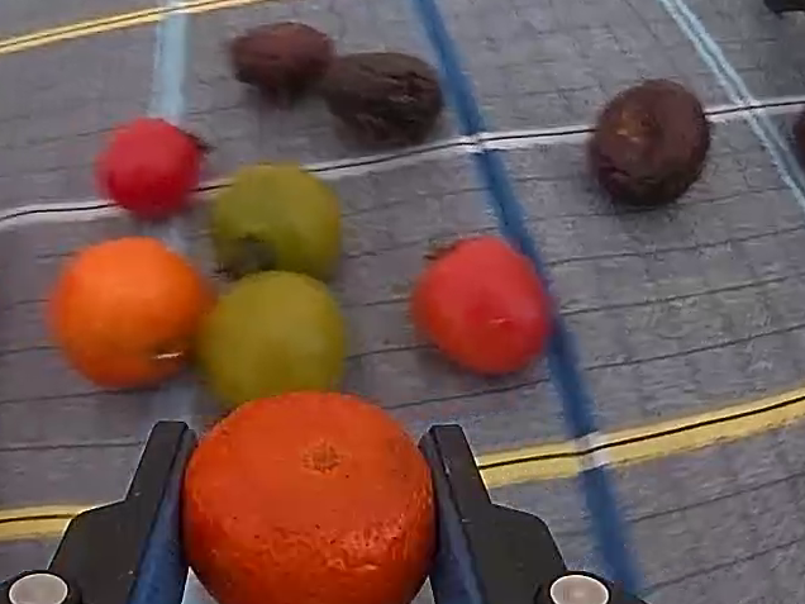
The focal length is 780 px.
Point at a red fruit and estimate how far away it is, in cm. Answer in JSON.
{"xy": [479, 302], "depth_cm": 18.2}
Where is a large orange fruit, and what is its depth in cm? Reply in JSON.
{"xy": [303, 495], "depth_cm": 9.2}
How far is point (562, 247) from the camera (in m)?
0.218
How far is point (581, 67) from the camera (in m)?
0.267
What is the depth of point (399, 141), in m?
0.253
